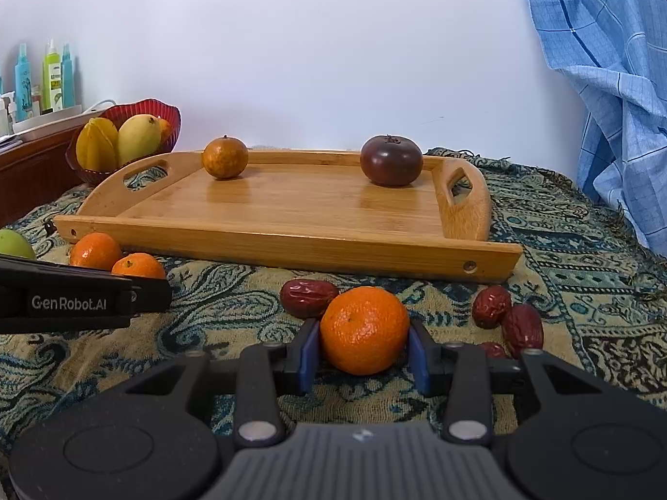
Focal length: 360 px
### To centre the red ribbed bowl located at x=125, y=112 in a zoomed-in view, which direction should the image itself be dragged, left or right?
right

### If a hand at the photo's centre retreats from the blue checked cloth located at x=654, y=95, does it go right or left?
left

### If I poke the blue checked cloth located at x=654, y=95 on its right side, will it slide toward the centre of the photo?
yes

